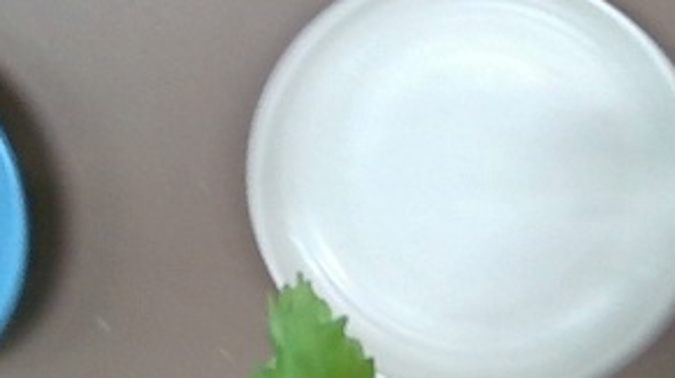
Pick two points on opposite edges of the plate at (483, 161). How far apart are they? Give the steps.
Physical span ≈ 20.8 cm
Edge pixels: (314, 21), (654, 337)
Span in the image = √((654 − 314)² + (337 − 21)²) = 464 px
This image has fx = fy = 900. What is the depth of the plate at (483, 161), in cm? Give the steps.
Distance = focal length × physical span / span in the image = 900 × 20.8 / 464 = 40.3 cm
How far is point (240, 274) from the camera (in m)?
0.46
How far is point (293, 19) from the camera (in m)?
0.42
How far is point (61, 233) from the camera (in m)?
0.47
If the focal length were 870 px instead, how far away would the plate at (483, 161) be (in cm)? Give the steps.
Distance = focal length × physical span / span in the image = 870 × 20.8 / 464 = 39.0 cm
